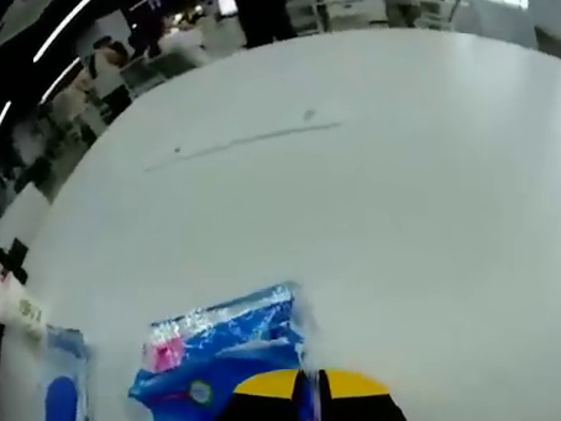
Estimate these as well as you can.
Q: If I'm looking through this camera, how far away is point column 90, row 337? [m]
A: 0.198
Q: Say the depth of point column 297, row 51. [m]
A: 0.584
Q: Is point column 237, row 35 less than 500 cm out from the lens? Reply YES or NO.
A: YES.
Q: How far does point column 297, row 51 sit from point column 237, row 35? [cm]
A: 294.7
